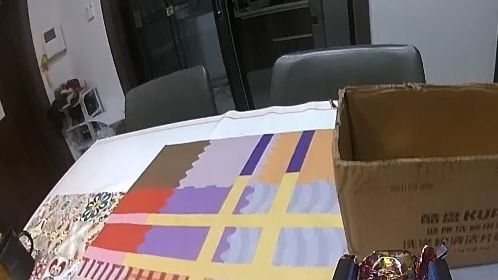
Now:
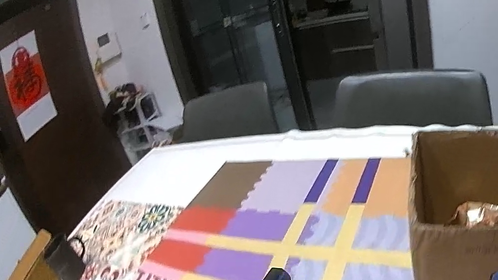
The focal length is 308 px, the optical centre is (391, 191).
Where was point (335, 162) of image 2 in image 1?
[271, 136]
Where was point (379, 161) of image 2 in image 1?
[313, 133]
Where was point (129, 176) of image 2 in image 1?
[73, 170]
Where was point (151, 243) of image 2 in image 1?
[95, 230]
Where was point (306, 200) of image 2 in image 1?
[242, 172]
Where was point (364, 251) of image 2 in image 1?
[298, 215]
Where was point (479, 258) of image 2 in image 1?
[406, 196]
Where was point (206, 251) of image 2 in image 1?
[146, 230]
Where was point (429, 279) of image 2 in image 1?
[358, 225]
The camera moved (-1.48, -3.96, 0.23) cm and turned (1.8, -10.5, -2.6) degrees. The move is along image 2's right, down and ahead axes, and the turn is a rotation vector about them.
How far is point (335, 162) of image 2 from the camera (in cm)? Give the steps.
Same point in image 1: (271, 136)
Lens distortion: too large to triangulate
Estimated depth: about 59.9 cm
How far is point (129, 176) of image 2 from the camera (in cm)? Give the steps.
Same point in image 1: (73, 170)
Lens distortion: too large to triangulate
Estimated depth: about 72.8 cm
